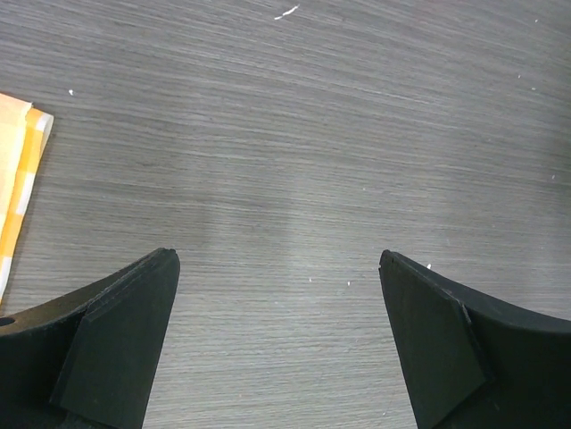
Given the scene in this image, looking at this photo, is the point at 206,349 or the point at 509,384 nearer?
the point at 509,384

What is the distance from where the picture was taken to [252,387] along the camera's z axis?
0.267 m

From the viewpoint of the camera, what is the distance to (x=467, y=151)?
317 millimetres

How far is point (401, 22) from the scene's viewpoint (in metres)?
0.289

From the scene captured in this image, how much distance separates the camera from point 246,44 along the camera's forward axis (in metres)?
0.251

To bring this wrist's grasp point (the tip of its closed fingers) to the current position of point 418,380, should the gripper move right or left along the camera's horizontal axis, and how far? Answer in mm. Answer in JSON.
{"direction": "right", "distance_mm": 45}

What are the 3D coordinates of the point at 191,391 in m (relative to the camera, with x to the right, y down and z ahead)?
(-0.069, 0.127, 0.252)

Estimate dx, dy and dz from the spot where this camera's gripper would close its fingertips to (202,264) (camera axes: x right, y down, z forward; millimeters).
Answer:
(-56, 16, 101)

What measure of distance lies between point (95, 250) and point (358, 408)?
245 millimetres

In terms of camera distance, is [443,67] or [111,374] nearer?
[111,374]

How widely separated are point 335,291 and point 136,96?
20.4 cm

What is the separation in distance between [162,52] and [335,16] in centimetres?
13.5

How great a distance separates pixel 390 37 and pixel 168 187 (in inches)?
8.46

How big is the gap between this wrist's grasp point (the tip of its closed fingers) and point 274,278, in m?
0.122

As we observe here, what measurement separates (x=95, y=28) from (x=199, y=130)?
89mm

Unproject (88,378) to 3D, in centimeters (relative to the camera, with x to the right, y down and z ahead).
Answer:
(-4.7, 3.8, 8.2)

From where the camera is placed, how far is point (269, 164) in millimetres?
261

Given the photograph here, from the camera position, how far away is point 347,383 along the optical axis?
292 mm

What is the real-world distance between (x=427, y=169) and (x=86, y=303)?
0.936ft

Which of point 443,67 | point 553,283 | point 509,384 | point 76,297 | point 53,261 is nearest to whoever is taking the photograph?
point 509,384

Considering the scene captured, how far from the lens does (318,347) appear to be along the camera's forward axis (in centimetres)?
28.2

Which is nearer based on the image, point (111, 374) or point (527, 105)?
point (111, 374)

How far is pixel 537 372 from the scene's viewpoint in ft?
0.195

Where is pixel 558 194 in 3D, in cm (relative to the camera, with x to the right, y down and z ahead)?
(27.9, -2.3, 35.6)

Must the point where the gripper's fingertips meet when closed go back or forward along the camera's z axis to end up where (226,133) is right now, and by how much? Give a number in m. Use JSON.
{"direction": "forward", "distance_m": 0.101}

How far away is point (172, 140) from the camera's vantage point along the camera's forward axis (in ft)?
0.785

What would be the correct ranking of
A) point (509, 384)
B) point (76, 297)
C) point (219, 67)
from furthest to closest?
point (219, 67) > point (76, 297) > point (509, 384)
